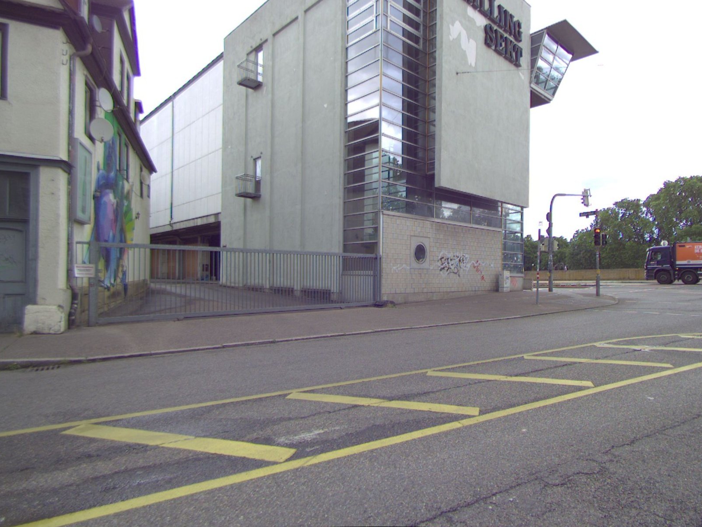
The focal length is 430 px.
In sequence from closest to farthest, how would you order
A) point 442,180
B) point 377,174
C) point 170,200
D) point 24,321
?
point 24,321 → point 377,174 → point 442,180 → point 170,200

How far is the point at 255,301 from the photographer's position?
16848 millimetres

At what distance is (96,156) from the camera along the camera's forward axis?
13589 mm

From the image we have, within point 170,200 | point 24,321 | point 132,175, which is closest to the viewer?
point 24,321

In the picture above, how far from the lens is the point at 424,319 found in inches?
480

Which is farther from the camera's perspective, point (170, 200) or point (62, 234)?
point (170, 200)

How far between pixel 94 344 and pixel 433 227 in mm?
14560

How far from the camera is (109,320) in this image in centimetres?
1137

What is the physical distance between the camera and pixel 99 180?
46.0ft

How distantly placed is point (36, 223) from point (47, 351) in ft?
11.0

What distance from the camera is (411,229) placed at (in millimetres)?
18880

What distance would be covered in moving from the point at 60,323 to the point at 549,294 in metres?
17.7

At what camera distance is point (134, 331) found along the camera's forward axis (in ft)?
32.9

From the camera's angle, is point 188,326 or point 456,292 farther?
point 456,292

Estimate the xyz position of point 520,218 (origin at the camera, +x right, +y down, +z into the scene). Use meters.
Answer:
(10.12, -2.57, 25.20)

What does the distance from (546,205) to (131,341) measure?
78.0 ft

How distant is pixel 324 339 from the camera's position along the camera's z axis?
919cm

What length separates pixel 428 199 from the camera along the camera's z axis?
1989cm

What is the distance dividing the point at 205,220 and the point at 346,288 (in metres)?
19.4

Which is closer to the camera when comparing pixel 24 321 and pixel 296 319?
pixel 24 321

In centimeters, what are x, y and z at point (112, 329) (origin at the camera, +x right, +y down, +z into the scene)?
(-533, 142, 1009)

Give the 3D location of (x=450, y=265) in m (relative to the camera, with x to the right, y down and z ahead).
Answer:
(4.85, 0.09, 20.73)

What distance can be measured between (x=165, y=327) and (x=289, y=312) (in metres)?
3.84
